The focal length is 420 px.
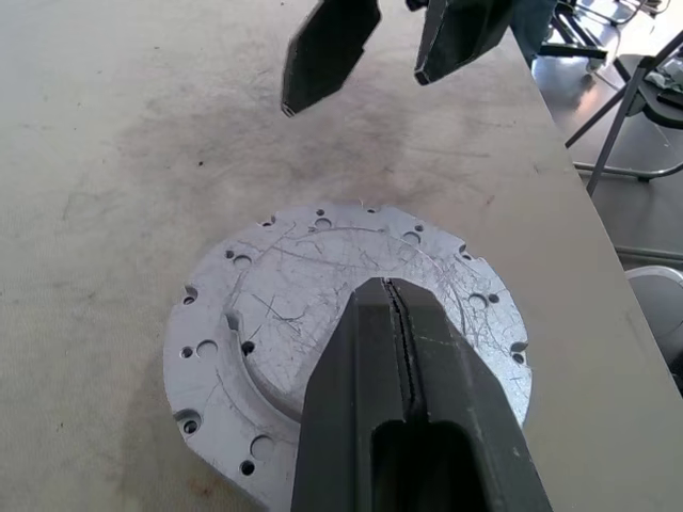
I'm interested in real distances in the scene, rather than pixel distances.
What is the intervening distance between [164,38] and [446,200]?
20.5cm

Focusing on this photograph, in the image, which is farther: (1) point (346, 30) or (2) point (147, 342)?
(1) point (346, 30)

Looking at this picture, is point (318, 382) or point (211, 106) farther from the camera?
point (211, 106)

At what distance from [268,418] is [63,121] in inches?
7.56

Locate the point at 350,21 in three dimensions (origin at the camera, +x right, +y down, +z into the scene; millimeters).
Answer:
(4, -99, 174)

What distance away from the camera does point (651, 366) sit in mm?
144

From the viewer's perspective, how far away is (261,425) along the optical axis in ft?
0.32

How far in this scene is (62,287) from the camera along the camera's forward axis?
151mm

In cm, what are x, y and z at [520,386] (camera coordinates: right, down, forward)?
(4.6, 3.3, 10.8)

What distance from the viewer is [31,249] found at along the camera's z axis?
160 millimetres

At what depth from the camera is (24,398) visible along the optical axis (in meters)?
0.13

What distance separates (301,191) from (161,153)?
0.07 metres

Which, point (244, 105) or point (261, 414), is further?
point (244, 105)

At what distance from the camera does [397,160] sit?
20.6 centimetres

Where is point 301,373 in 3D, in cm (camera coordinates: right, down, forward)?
(-1.0, 2.8, 10.3)

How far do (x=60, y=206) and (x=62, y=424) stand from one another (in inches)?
3.68

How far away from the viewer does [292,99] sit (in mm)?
170

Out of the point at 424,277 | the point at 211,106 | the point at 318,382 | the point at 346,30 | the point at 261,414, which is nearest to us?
the point at 318,382

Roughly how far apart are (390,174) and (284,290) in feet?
0.33

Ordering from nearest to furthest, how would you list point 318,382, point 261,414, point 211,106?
point 318,382 < point 261,414 < point 211,106

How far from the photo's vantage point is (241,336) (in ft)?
0.36

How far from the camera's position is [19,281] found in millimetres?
152

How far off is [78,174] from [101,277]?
0.06 metres
